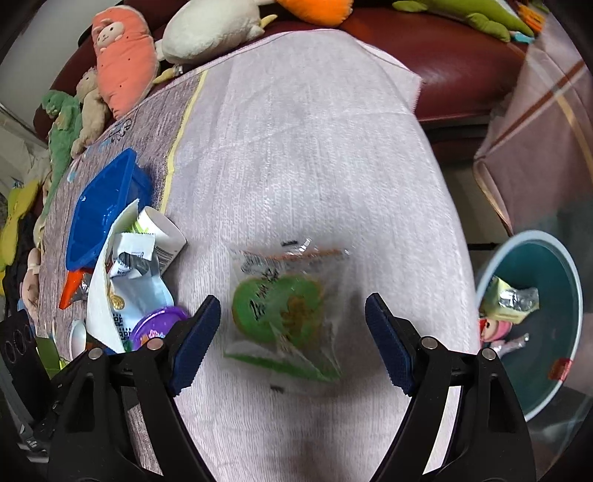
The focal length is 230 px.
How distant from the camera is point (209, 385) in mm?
143

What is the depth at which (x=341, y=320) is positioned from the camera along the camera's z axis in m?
0.14

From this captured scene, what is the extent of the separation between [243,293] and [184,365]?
56mm

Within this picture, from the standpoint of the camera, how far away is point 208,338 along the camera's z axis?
9.5 centimetres

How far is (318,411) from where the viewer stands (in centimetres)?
11.9

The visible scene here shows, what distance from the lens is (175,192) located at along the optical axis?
8.47 inches

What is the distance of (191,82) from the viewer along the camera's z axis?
300mm

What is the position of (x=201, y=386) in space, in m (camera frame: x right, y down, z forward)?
(-0.074, 0.118, 0.144)

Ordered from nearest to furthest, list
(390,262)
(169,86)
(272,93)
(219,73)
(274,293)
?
(274,293) < (390,262) < (272,93) < (219,73) < (169,86)

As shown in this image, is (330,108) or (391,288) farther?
(330,108)

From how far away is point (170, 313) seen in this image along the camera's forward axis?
0.14m

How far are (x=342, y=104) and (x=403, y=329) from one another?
0.20 m

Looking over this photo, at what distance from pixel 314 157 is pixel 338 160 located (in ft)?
0.07

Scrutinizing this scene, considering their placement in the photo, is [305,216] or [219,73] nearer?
[305,216]

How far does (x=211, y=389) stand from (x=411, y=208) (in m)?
0.20

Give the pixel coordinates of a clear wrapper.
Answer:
(285, 312)

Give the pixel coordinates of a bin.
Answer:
(546, 327)

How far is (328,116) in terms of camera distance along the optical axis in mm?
187

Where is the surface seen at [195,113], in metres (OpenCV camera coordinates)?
(-0.132, -0.169, 0.254)
